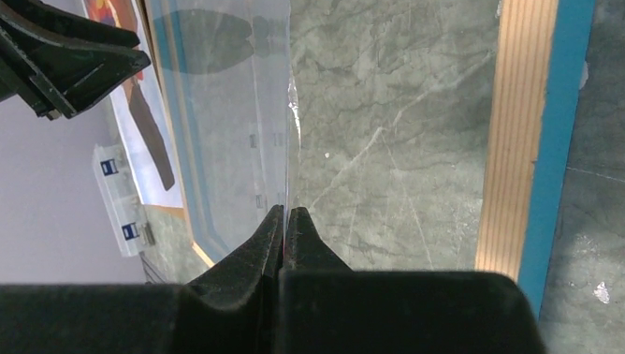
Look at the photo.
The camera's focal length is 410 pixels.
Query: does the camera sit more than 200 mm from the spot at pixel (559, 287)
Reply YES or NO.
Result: NO
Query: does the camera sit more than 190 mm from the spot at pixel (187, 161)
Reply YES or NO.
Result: YES
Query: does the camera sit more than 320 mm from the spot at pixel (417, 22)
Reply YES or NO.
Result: NO
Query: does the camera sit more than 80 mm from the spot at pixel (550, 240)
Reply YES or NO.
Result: YES
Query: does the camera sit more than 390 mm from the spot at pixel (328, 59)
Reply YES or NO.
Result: NO
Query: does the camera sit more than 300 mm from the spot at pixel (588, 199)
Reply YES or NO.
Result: NO
